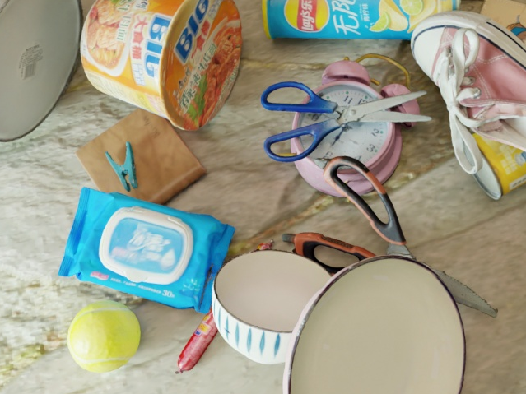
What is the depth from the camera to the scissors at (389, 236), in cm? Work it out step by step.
Edges: (286, 240), (495, 309)
True size across the view ≈ 20.9 cm
Size in pixels = √((495 − 286)² + (309 − 240)²) = 220 px
Focal length ≈ 760 px
Depth = focal length × true size ÷ size in pixels = 760 × 20.9 ÷ 220 = 72.2 cm
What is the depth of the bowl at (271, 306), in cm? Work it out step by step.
Edges: (295, 253), (240, 354)
True size across the view ≈ 10.5 cm
Size in pixels = √((295 − 240)² + (354 − 253)²) = 115 px
Depth = focal length × true size ÷ size in pixels = 760 × 10.5 ÷ 115 = 69.4 cm
